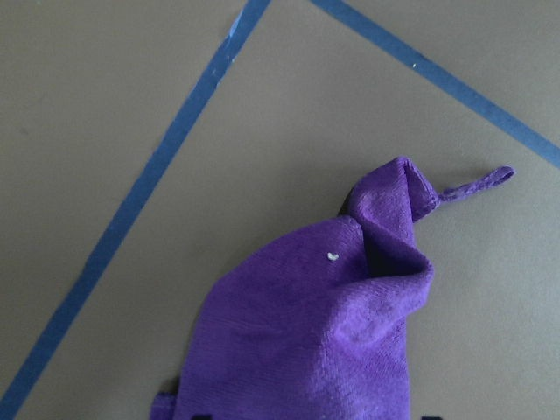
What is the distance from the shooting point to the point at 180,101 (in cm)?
20.6

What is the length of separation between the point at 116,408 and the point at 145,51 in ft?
0.595

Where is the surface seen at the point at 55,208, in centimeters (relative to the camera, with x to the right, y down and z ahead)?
(-11.1, 0.0, 19.9)

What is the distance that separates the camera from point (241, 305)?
0.189m

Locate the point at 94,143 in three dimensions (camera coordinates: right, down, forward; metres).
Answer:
(-0.093, -0.033, 0.201)

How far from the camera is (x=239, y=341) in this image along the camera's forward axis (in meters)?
0.184

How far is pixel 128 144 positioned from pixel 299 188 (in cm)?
9.0

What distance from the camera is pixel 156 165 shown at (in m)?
0.205

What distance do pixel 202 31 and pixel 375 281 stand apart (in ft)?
0.491

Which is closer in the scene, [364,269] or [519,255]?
[364,269]

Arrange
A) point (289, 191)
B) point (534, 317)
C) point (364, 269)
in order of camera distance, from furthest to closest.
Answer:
point (534, 317), point (289, 191), point (364, 269)

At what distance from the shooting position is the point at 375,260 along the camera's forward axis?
0.193m

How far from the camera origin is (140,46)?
20.3 cm

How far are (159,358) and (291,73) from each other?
0.163 meters

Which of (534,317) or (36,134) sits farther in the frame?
(534,317)

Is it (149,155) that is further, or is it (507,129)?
(507,129)

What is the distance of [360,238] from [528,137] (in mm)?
125

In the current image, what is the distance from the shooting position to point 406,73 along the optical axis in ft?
0.723

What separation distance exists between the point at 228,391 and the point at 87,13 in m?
0.193

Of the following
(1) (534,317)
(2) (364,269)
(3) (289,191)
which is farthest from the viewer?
(1) (534,317)

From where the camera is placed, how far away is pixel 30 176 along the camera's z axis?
0.198 m

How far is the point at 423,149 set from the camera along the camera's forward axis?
223mm

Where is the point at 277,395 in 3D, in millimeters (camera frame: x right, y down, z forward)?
(-1, 75, 162)
